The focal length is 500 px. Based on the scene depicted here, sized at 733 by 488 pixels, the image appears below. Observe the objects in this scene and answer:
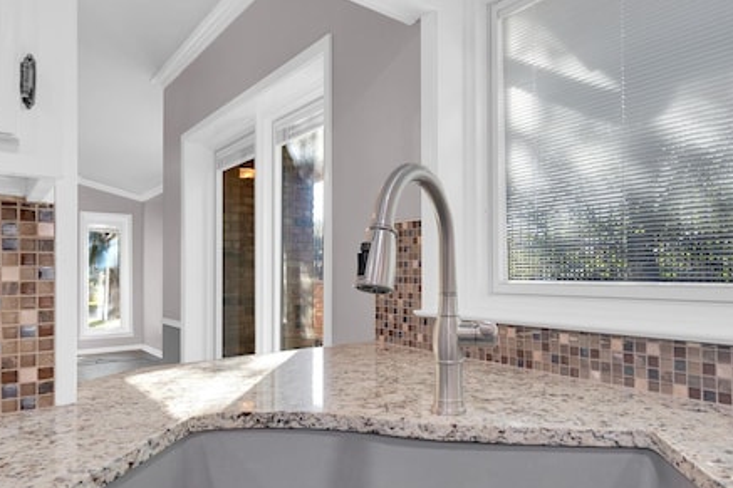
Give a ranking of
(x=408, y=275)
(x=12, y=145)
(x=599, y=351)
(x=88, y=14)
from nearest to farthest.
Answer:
(x=12, y=145)
(x=599, y=351)
(x=408, y=275)
(x=88, y=14)

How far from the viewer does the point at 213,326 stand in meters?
3.50

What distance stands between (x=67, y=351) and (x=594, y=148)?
128 centimetres

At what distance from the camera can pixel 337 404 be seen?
0.95 m

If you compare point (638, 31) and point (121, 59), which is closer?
point (638, 31)

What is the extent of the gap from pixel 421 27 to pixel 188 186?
2481mm

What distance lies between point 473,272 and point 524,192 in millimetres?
290

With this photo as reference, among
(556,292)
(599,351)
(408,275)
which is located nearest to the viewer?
(599,351)

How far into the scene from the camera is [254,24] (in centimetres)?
268

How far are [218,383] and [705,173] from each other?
1171mm

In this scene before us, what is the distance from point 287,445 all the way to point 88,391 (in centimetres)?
47

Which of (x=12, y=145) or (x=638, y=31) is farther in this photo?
(x=638, y=31)

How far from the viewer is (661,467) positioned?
74 cm

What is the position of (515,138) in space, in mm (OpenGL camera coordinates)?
(460, 323, -1510)

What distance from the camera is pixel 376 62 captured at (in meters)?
1.82

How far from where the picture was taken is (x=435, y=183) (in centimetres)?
91

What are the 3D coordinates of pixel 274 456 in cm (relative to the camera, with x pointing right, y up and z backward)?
(-16, -38, -90)

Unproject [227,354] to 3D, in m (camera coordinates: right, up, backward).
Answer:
(-0.90, -0.73, -3.37)

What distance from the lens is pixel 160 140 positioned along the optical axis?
16.8ft

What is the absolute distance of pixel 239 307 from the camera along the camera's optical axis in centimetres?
323

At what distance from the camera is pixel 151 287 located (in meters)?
6.18

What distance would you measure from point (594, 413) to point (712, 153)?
63cm

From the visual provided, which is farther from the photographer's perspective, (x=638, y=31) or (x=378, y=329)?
(x=378, y=329)
